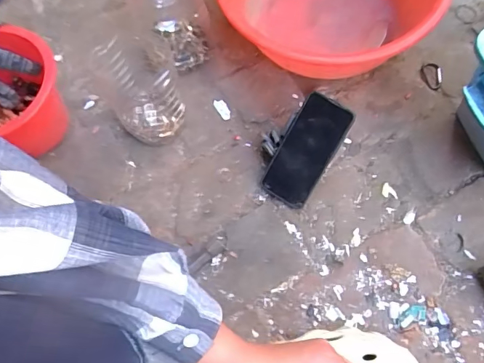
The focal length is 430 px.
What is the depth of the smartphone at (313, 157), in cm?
62.1
